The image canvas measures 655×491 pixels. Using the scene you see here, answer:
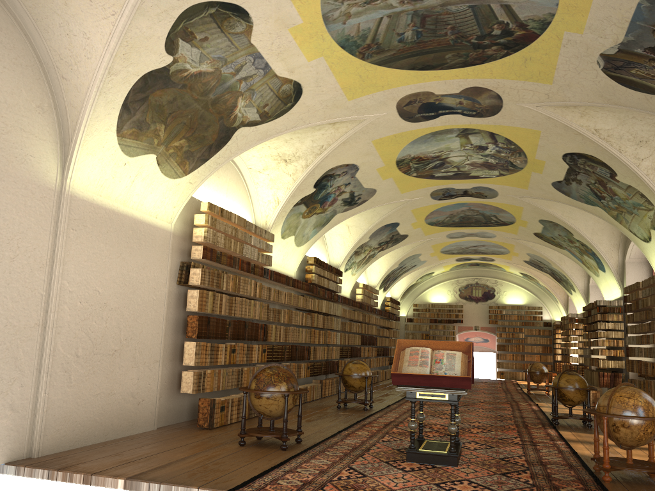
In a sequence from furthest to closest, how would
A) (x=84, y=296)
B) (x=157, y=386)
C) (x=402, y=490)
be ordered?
(x=157, y=386)
(x=84, y=296)
(x=402, y=490)

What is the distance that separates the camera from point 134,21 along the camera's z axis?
26.6ft

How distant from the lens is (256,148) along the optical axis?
14.5 m

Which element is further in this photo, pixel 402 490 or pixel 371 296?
pixel 371 296

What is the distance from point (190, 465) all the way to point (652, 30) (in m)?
9.46

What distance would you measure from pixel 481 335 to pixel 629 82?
101ft

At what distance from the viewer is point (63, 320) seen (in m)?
8.89

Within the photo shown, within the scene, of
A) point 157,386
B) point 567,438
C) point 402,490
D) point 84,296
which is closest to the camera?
point 402,490

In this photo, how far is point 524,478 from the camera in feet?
27.1

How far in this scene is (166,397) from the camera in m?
11.9

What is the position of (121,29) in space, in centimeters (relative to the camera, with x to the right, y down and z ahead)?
(-295, -325, 810)

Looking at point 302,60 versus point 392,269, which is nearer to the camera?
point 302,60

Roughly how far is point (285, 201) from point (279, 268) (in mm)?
2869

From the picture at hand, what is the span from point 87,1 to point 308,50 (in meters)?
3.91

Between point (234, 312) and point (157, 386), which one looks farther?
point (234, 312)

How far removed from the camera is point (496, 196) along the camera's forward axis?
20741 millimetres

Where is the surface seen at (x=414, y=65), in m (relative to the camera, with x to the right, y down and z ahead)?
(1.75, -3.87, 11.47)

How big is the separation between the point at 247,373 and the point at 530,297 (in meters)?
28.6

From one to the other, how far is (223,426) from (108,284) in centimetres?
412

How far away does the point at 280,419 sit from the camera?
13.5 metres

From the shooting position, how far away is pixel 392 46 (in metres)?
10.7

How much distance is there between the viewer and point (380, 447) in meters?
10.3

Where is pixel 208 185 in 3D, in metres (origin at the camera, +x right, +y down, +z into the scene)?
(-2.86, -1.72, 13.68)
